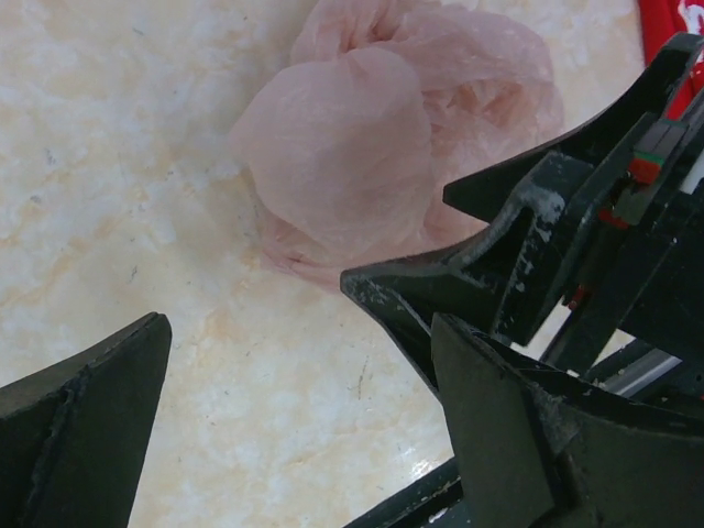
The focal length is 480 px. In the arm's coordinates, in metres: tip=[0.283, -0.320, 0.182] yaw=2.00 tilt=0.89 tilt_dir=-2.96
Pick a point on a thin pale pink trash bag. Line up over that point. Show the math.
Thin pale pink trash bag: at (411, 98)
Where the gripper would land: (223, 289)
Offset right in the picture ~ 0.073 m
Offset up in the picture ~ 0.096 m
Picture right, in the arm's axes = (cos(yaw), sin(yaw)) = (cos(2.00), sin(2.00)) = (-0.416, 0.909)
Picture up, in the arm's axes = (-sin(yaw), cos(yaw)) = (-0.909, -0.416)
Move = offset right * picture right + offset up * picture up = 0.073 * (-0.416, 0.909) + 0.096 * (-0.909, -0.416) = (-0.118, 0.026) m
Target = tip + move = (0.283, -0.320) + (-0.118, 0.026) = (0.165, -0.294) m
Distance to move = sqrt((-0.118)**2 + 0.026**2) = 0.121 m
Already lined up (within 0.02 m)? 0.121 >= 0.02, so no
